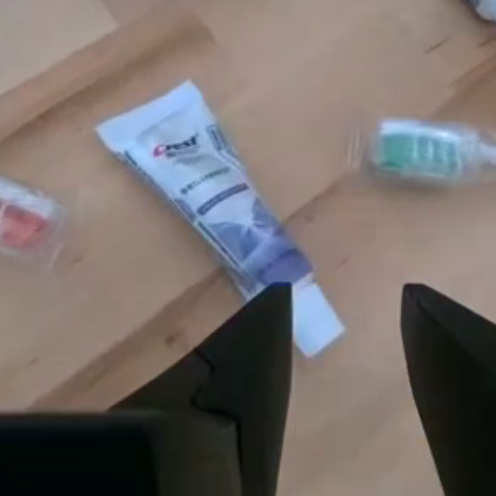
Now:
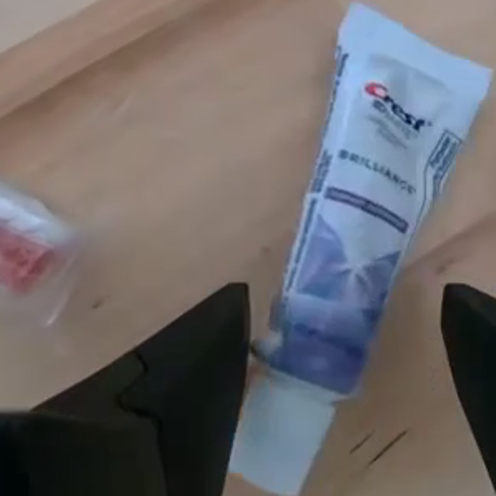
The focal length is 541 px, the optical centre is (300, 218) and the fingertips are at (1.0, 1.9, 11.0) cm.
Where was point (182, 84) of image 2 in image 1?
[124, 111]
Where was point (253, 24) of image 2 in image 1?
[170, 68]
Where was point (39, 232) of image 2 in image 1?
[36, 206]
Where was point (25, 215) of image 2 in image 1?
[25, 196]
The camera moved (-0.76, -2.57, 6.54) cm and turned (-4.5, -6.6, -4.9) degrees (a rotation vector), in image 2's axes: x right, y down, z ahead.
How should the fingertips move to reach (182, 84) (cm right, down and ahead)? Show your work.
In image 1: (124, 111)
Lens distortion: small
Corrected for the turn = (124, 111) rotated by (4.5, 6.6, 4.9) degrees = (199, 58)
Disparity in y = 58 − 84 = -26 px
Pixels from centre = 58 − 218 = -160 px
Depth = (focal length × move down − pixels from centre × move ahead) ÷ disparity = (541 × (-2.57) − (-160) × 6.54) ÷ (-26) = (-1390.37 − (-1046.4)) ÷ (-26) = -343.97 ÷ (-26) = 13.2 cm
Right of the camera = (x − centre x) × depth ÷ focal length = (182 − 300) × 13.2 ÷ 541 = -2.9 cm
Down from the camera = (y − centre y) × depth ÷ focal length = (84 − 218) × 13.2 ÷ 541 = -3.3 cm
From the fingertips = (right, down, depth) − fingertips = (-2.9, -3.3, 13.2) − (1.0, 1.9, 11.0) = (-3.9, -5.2, 2.2) cm
Between the fingers? no
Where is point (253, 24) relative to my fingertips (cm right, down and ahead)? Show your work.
In image 1: (170, 68)
Lens distortion: small
Corrected for the turn = (170, 68) rotated by (4.5, 6.6, 4.9) degrees = (247, 17)
Disparity in y = 17 − 24 = -7 px, too small to triangulate
Depth by eye ≈ 13.0 cm
Right of the camera = (x − centre x) × depth ÷ focal length = (253 − 300) × 13.0 ÷ 541 = -1.1 cm
Down from the camera = (y − centre y) × depth ÷ focal length = (24 − 218) × 13.0 ÷ 541 = -4.7 cm
From the fingertips = (right, down, depth) − fingertips = (-1.1, -4.7, 13.0) − (1.0, 1.9, 11.0) = (-2.1, -6.6, 2.0) cm
Between the fingers? no
